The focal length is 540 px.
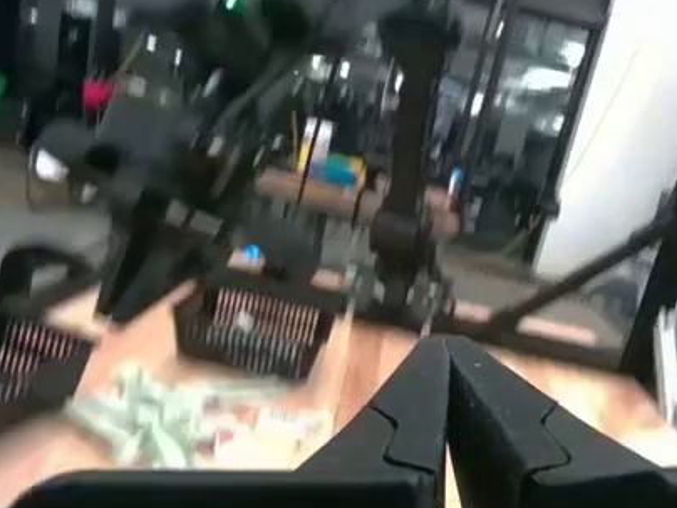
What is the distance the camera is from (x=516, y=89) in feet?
11.363

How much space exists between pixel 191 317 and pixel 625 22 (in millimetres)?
3694

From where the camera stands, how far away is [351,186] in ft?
6.660

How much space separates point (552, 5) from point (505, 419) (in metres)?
3.879

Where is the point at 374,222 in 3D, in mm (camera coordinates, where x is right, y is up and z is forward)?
(50, 42, 724)

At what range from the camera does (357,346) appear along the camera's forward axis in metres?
0.654

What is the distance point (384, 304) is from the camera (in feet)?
2.405

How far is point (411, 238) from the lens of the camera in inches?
28.02

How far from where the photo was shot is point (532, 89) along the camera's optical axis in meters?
3.439

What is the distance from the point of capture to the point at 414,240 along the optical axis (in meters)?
0.713

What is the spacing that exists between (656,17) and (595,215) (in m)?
1.283

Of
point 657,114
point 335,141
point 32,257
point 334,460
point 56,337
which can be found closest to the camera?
point 334,460

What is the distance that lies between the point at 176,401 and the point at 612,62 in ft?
12.030

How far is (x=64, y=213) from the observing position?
3.882 meters

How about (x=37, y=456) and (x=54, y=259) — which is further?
(x=54, y=259)

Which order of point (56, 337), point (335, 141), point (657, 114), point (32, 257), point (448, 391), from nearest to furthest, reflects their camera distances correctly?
point (448, 391)
point (56, 337)
point (32, 257)
point (335, 141)
point (657, 114)

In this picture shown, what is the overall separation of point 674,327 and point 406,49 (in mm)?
499

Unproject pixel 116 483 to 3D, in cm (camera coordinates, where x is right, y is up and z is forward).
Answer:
(-1.4, -1.5, 3.6)

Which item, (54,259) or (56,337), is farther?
(54,259)

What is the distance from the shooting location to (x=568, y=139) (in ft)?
11.247

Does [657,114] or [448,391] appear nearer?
[448,391]

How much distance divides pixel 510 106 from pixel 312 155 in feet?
6.349

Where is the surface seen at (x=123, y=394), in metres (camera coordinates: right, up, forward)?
(-0.172, -0.114, 0.455)
